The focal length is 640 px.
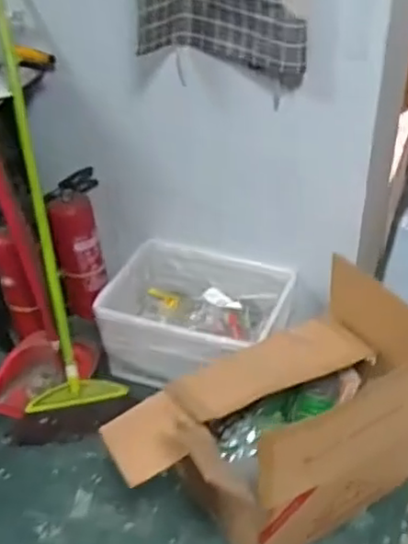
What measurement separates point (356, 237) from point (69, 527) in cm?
101.0

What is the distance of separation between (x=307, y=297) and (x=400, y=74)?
59.7 cm

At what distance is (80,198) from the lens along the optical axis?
1956 mm

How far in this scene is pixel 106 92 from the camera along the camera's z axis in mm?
1932

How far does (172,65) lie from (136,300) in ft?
2.107

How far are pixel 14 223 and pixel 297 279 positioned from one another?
73.0 cm

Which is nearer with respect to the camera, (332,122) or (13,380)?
(332,122)

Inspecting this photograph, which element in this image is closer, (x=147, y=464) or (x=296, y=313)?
(x=147, y=464)

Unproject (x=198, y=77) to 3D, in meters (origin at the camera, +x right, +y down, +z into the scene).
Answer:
(-0.005, -0.447, 1.620)

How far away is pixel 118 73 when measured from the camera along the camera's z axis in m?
1.932

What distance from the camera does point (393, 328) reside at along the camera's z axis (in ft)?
4.570

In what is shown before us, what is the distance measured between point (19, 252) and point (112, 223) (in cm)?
43.2

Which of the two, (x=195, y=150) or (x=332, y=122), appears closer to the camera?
(x=332, y=122)

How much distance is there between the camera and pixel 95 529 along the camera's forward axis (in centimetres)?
146.9

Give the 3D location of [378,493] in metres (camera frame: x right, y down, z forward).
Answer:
(0.400, 0.510, 1.396)

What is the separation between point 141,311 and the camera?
1.929 meters

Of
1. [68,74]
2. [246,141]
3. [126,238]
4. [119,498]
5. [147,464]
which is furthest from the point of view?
[126,238]

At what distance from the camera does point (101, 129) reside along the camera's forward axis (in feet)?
6.422

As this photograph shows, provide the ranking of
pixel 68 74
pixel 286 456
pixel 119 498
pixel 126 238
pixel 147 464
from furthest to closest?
1. pixel 126 238
2. pixel 68 74
3. pixel 119 498
4. pixel 147 464
5. pixel 286 456

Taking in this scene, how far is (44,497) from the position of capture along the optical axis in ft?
5.110

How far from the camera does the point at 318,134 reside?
158.9 cm

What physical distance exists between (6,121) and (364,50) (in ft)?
2.763

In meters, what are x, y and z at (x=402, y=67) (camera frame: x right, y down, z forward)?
(0.475, -0.477, 1.577)
